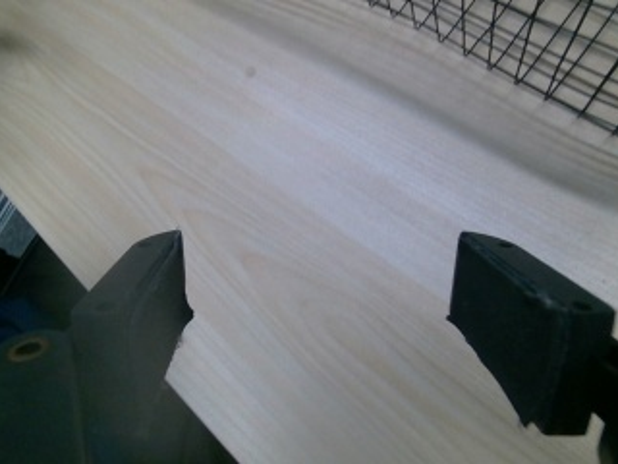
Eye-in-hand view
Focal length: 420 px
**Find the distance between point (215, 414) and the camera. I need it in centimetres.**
18.9 centimeters

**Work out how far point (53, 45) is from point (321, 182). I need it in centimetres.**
23.5 centimeters

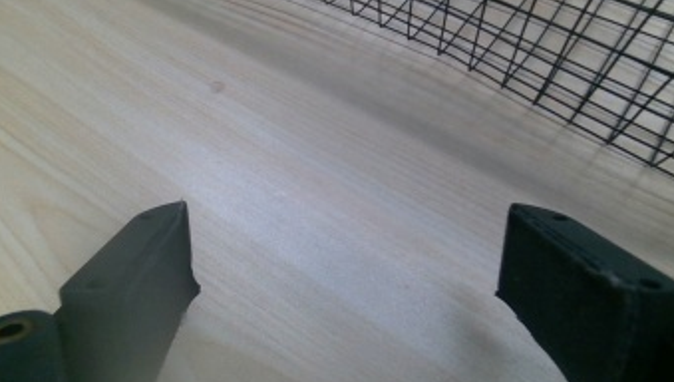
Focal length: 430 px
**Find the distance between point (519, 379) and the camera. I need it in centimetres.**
11.5 centimeters

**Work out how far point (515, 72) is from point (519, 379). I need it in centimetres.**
10.6 centimeters

